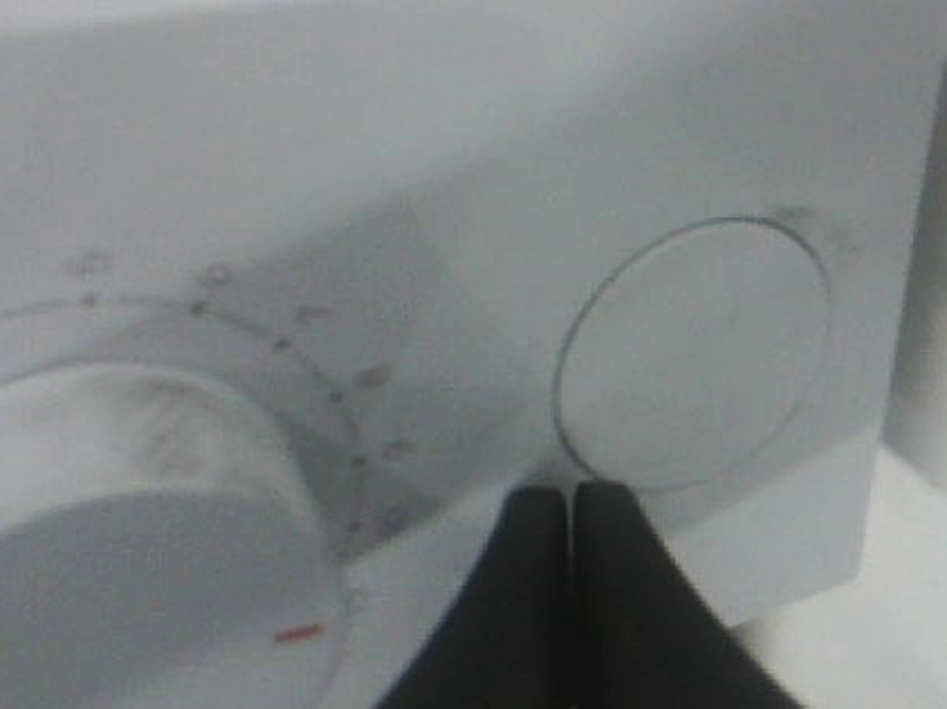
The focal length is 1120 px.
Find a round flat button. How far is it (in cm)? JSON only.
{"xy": [703, 351], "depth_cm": 12.2}
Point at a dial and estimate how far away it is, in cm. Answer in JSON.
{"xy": [97, 597], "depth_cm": 8.4}
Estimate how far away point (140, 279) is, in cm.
9.1
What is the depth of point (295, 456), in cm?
10.4
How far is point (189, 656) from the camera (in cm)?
9.0
